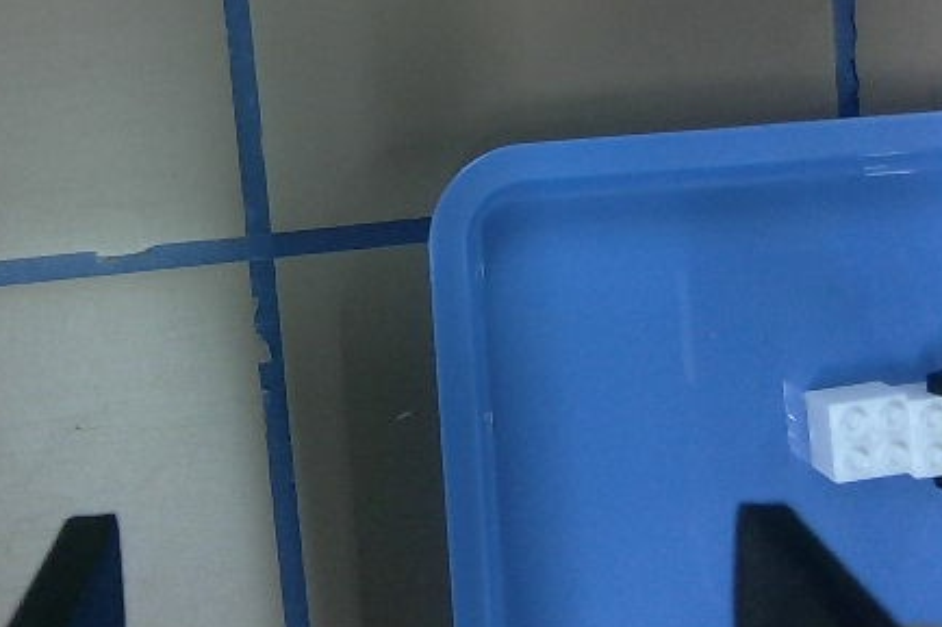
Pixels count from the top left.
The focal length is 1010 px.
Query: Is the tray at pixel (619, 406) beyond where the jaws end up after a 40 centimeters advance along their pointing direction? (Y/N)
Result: N.
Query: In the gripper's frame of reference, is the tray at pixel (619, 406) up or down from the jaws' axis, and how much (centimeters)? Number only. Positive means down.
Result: 6.5
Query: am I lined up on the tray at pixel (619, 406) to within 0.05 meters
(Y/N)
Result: N.
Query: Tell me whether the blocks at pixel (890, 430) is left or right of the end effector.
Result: right
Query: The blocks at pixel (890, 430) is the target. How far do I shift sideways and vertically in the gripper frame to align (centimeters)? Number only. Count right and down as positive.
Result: 19.9, 6.9
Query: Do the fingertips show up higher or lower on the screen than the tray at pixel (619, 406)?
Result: Lower.
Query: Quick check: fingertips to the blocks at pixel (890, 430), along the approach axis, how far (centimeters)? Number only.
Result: 22.5
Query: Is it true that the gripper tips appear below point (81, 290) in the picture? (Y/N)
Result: Y.
